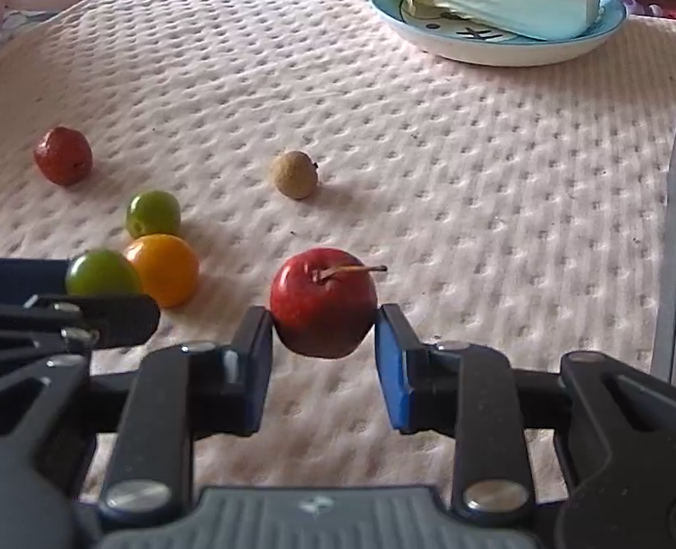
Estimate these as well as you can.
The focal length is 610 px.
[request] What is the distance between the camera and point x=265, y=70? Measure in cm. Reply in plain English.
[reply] From the lens, point x=265, y=70 is about 41.4cm away.
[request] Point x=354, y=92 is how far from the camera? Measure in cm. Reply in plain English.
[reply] The z-distance from the camera to point x=354, y=92 is 38.3cm.
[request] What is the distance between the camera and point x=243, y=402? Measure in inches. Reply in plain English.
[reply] The range from the camera to point x=243, y=402 is 3.8in.
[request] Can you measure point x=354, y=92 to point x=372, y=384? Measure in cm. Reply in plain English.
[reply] From point x=354, y=92 to point x=372, y=384 it is 22.4cm.
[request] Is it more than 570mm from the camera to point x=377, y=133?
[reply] nope
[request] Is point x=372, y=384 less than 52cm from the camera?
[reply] yep
